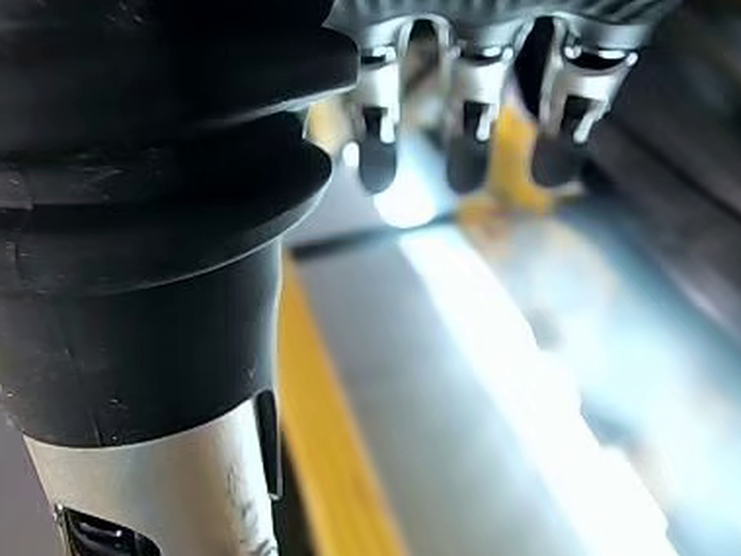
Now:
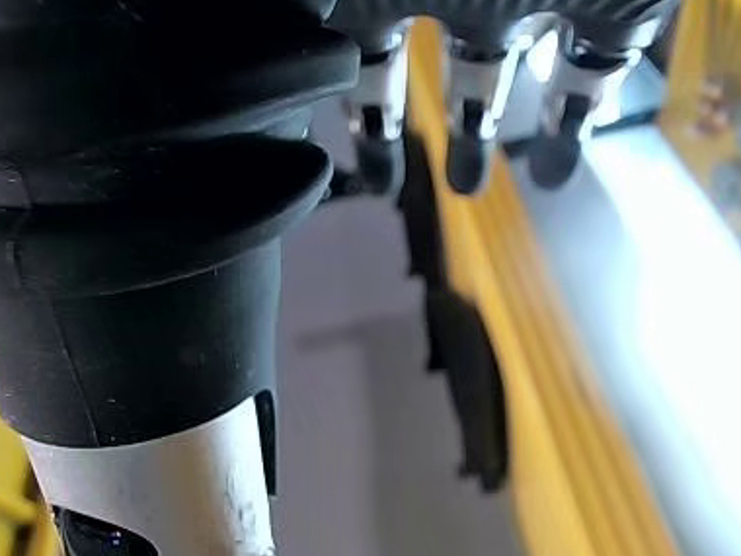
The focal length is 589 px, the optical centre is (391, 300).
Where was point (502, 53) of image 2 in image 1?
on the gripper
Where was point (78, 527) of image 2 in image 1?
on the gripper
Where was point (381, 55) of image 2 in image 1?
on the gripper
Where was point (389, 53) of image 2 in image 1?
on the gripper
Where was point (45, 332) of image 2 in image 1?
on the gripper
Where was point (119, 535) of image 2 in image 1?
on the gripper
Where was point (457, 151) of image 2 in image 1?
on the gripper
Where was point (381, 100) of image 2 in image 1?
on the gripper
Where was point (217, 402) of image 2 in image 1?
on the gripper
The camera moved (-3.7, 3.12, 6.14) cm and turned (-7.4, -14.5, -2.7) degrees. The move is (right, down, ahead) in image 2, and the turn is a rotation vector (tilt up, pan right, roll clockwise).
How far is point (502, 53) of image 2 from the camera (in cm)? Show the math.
In image 1: it moves with the camera, so can't triangulate
Depth ≈ 14.7 cm
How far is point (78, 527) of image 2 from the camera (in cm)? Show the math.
In image 1: it moves with the camera, so can't triangulate
Depth ≈ 6.8 cm
